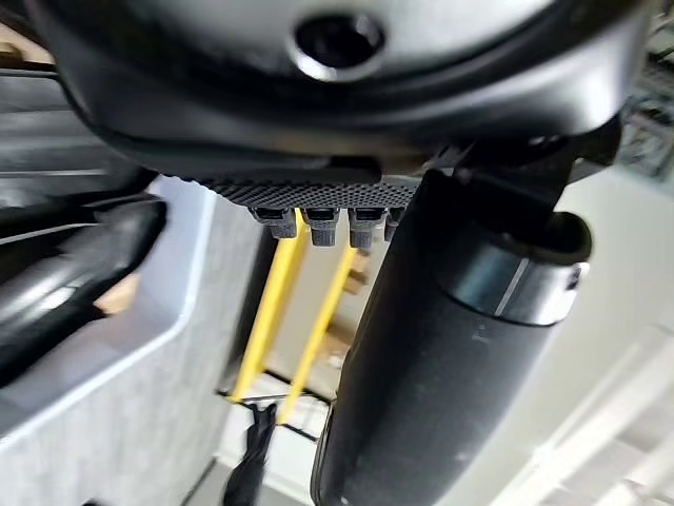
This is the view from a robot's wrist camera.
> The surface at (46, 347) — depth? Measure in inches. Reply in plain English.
In this image, the depth of the surface at (46, 347) is roughly 15.9in.
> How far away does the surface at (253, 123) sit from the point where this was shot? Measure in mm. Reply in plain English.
Relative to the camera, the surface at (253, 123) sits at a depth of 49mm.
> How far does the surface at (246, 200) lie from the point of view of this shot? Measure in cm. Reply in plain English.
From where the picture was taken, the surface at (246, 200) is about 10.7cm away.
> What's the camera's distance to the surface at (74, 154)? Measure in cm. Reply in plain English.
The depth of the surface at (74, 154) is 31.1cm.
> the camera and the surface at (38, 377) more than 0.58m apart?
no
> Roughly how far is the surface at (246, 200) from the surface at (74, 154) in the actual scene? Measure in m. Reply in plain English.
The segment joining the surface at (246, 200) and the surface at (74, 154) has a length of 0.323m.
